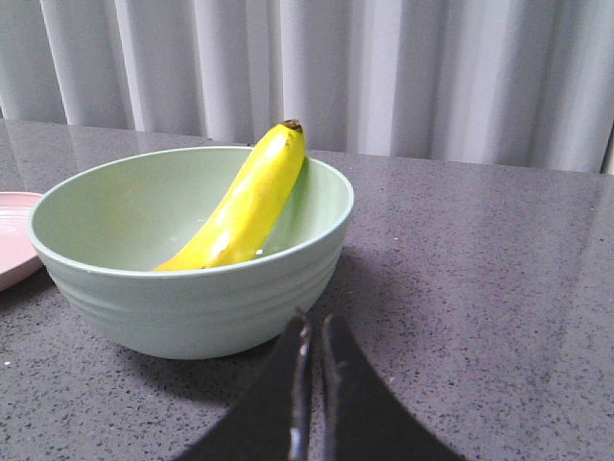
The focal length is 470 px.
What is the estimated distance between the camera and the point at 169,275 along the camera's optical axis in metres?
0.22

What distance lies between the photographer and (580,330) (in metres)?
0.33

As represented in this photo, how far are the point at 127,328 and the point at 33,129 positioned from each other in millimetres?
715

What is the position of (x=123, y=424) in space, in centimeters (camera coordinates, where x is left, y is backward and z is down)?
(10.0, -25.4, 10.9)

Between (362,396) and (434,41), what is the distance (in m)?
0.63

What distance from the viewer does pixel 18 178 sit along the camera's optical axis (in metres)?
0.60

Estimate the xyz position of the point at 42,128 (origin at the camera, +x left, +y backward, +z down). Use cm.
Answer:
(46.4, -82.0, -15.9)

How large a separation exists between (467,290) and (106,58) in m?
0.71

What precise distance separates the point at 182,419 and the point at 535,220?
39.0 centimetres

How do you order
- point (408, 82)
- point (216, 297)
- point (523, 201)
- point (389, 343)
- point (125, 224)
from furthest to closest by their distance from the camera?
point (408, 82), point (523, 201), point (125, 224), point (389, 343), point (216, 297)

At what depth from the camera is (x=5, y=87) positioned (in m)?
0.86

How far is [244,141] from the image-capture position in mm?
773

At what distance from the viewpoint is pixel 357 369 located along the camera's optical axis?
0.09m

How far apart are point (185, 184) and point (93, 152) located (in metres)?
0.38

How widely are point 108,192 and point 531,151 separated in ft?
1.79

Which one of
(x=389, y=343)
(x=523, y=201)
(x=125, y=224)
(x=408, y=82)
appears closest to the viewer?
(x=389, y=343)

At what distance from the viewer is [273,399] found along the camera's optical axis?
3.06 inches

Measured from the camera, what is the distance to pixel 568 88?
0.60 metres

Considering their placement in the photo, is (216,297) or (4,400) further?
(4,400)

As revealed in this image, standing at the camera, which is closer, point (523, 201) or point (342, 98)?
point (523, 201)

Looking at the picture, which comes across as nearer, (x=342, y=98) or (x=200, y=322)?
(x=200, y=322)

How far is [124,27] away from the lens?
0.73m

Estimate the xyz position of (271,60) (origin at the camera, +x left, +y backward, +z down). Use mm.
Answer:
(59, -697, -236)
